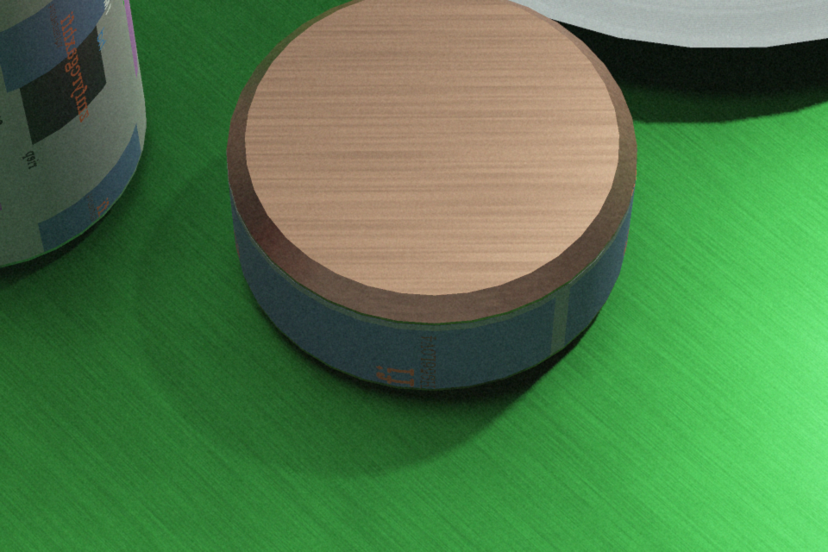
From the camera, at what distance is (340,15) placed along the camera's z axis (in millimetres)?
515

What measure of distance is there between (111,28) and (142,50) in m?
0.066

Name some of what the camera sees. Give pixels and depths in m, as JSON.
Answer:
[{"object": "can", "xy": [431, 189], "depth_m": 0.491}]

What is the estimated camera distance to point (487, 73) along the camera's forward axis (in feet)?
1.662

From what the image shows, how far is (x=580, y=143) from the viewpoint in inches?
19.57

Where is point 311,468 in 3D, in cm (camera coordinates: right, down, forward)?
(-2.1, 3.9, 49.6)

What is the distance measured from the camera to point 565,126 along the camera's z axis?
499 millimetres

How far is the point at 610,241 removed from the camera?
490mm

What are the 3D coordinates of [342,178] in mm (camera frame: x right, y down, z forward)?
(-14, -20, 492)

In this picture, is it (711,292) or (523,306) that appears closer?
(523,306)

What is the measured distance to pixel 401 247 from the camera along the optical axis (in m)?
0.483

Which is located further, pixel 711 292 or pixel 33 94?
pixel 711 292

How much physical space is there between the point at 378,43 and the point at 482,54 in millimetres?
22

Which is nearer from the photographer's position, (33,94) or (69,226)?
(33,94)

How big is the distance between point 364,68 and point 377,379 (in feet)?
0.214

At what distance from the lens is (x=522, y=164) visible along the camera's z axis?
49.4cm

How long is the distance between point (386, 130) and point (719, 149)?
0.084 meters

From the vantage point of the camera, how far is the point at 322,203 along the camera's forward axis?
19.25 inches
